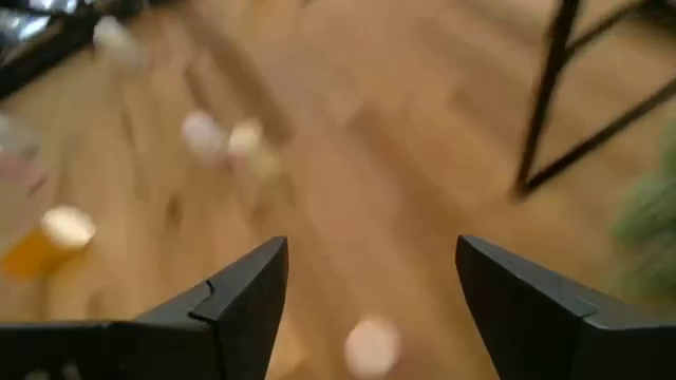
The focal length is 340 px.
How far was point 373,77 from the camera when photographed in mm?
365

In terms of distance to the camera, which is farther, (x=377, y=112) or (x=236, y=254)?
(x=377, y=112)

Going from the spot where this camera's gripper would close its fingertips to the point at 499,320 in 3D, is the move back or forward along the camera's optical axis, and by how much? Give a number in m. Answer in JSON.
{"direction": "back", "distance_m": 0.026}

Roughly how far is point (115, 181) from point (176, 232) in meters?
0.133

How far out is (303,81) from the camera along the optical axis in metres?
0.392

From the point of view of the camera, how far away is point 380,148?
32.1cm

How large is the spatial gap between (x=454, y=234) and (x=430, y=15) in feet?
0.859

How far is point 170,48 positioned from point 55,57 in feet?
0.879

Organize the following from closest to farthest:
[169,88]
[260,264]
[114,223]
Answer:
[260,264]
[114,223]
[169,88]

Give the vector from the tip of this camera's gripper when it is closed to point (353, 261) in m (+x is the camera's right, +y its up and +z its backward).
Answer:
(-0.004, -0.038, -0.169)

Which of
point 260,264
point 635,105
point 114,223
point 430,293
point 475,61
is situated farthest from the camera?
point 114,223

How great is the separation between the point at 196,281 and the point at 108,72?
0.416 meters

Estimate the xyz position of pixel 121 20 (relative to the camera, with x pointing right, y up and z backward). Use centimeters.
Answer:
(-39.0, 29.8, -59.4)

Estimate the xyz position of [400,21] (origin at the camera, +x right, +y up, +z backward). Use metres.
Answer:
(0.065, 0.195, -0.394)

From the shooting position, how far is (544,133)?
28.4cm

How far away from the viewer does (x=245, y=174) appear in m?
0.352

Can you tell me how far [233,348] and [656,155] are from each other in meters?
0.319

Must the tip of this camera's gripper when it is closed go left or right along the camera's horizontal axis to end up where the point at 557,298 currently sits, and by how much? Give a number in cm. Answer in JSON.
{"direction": "right", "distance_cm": 3.1}

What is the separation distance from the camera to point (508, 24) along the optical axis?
1.141 feet

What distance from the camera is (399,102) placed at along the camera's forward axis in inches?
13.38

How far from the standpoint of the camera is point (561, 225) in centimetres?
24.8

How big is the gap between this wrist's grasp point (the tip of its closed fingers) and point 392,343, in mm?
162

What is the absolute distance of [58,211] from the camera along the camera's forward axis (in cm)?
35.6

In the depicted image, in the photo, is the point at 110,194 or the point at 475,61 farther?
the point at 110,194

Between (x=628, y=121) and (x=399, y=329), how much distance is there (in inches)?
9.55

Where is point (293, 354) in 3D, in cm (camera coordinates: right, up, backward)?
(-3.9, -12.3, -25.7)

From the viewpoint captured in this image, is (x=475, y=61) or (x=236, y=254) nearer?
(x=236, y=254)
